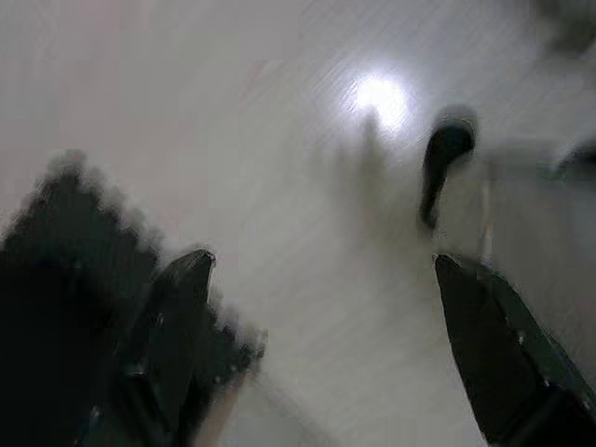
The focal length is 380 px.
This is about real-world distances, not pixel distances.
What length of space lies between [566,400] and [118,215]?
81.2cm

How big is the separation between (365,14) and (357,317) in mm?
506

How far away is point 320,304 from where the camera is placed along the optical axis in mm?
717

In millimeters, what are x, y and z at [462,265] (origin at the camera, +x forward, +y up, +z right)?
(95, -11, 40)

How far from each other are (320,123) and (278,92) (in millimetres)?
86

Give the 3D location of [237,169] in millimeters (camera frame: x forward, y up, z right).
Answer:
(683, 95, -113)

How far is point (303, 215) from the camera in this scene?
0.676 m

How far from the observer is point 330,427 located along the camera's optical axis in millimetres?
789

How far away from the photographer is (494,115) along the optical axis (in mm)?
560

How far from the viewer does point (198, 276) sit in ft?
0.321

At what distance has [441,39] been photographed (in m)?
0.549

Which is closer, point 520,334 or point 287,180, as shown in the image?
point 520,334

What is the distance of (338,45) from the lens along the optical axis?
0.585m

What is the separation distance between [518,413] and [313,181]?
0.594m

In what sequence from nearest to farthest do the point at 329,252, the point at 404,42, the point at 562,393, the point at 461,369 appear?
the point at 562,393
the point at 461,369
the point at 404,42
the point at 329,252

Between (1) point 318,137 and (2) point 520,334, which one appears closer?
(2) point 520,334

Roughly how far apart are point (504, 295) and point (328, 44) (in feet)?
1.919

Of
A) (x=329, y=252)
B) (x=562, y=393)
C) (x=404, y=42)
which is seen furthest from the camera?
(x=329, y=252)

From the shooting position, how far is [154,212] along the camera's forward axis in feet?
2.457

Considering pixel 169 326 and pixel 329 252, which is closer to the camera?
pixel 169 326

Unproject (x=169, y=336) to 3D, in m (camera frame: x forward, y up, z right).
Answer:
(0.078, -0.023, -0.027)

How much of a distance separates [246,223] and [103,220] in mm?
308

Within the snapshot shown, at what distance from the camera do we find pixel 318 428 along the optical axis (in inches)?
31.95
